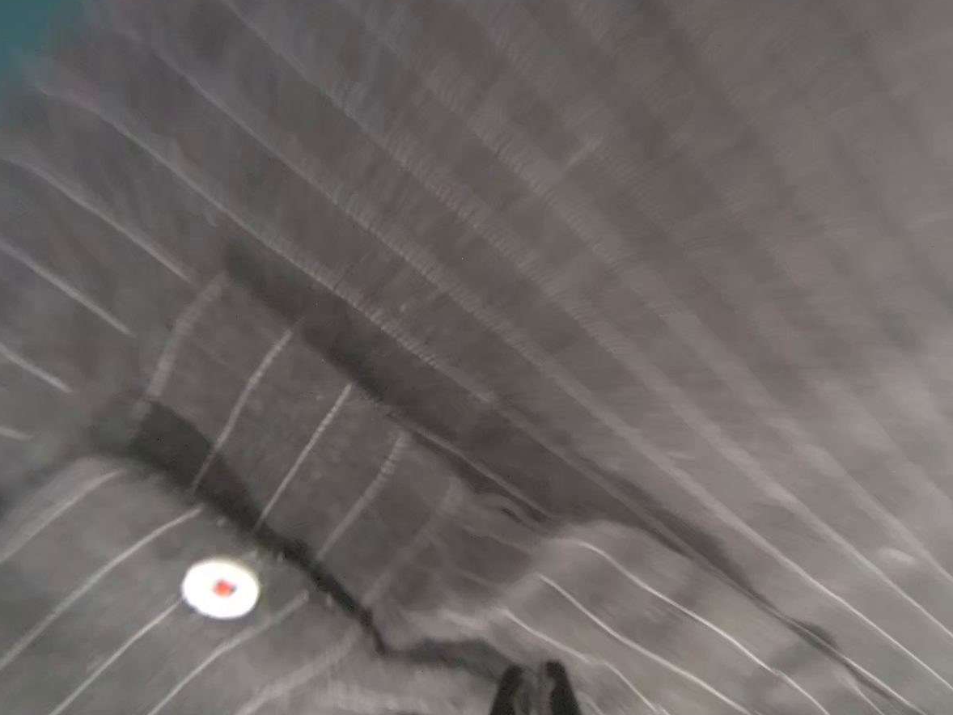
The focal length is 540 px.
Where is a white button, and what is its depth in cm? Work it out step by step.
Position in the image: (218, 581)
Opposite edges: (220, 557), (220, 619)
Span in pixels = 619 - 557 = 62 px
True span ≈ 1.2 cm
Depth = focal length × true span / span in pixels = 540 × 1.2 / 62 = 10.5 cm
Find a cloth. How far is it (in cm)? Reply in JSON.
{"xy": [693, 311], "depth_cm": 11.3}
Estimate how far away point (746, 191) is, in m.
0.108
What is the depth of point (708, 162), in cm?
10.4
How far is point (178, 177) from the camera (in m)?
0.084
